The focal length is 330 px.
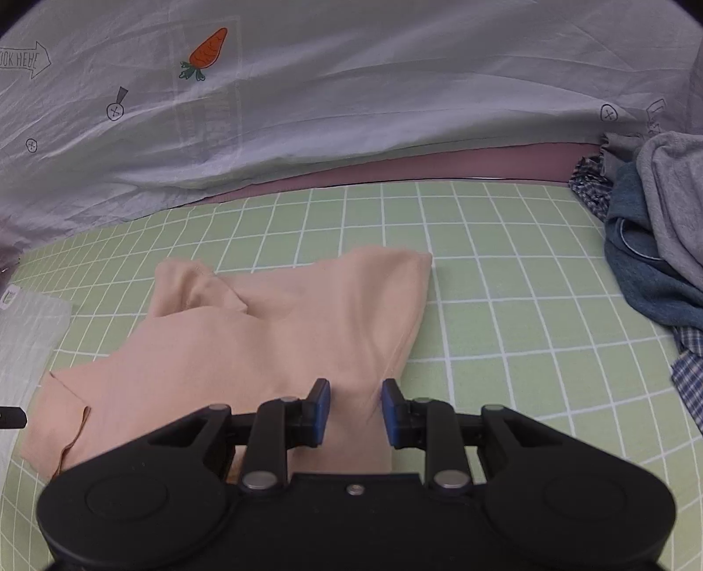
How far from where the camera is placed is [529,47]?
229 millimetres

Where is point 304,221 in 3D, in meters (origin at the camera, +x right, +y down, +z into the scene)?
(-0.054, -0.082, 0.313)

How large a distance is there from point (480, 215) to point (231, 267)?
9.47 inches

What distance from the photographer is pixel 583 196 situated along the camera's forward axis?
29.4 centimetres

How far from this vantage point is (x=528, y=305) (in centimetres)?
22.3

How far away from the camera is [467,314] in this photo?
22.4cm

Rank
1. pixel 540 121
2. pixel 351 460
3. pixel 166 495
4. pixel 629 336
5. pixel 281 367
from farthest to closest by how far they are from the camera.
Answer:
1. pixel 540 121
2. pixel 629 336
3. pixel 281 367
4. pixel 351 460
5. pixel 166 495

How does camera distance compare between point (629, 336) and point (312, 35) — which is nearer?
point (629, 336)

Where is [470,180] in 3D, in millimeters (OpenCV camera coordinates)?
(128, -142, 341)

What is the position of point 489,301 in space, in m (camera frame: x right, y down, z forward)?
(0.096, -0.002, 0.229)

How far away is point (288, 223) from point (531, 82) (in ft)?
1.017

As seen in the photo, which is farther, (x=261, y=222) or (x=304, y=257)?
(x=261, y=222)

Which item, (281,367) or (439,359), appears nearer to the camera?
(281,367)

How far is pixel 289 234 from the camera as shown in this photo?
30.2cm

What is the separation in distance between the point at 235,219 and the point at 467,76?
0.295 metres

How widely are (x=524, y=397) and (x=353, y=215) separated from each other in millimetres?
224

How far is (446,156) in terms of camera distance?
12.92 inches

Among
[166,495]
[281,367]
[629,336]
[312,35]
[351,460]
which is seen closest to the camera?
[166,495]

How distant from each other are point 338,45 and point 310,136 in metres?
0.108

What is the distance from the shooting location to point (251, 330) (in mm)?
184

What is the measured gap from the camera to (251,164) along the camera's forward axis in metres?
0.331

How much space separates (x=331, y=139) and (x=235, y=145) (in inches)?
4.50

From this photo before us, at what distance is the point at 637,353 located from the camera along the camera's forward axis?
7.13 inches
